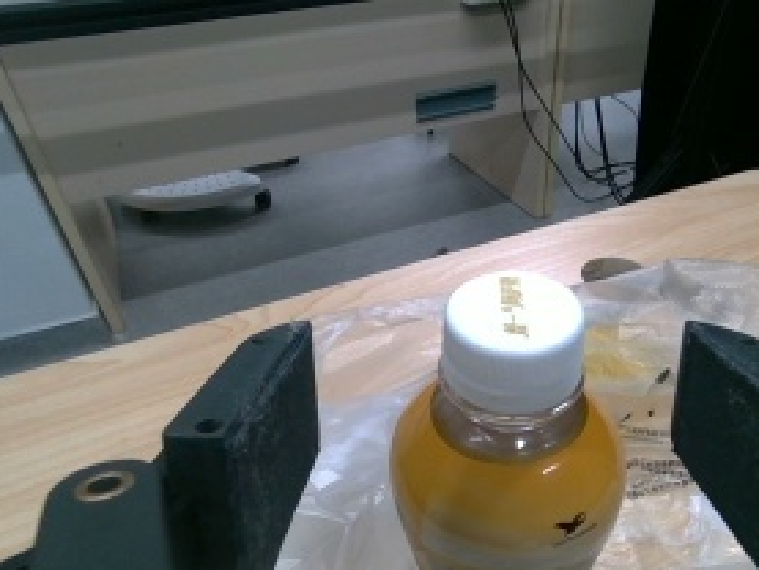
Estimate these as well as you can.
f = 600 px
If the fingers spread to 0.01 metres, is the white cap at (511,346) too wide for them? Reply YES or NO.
YES
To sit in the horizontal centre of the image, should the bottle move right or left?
left
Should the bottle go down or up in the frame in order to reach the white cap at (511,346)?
up
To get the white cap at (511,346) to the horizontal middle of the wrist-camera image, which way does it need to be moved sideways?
left
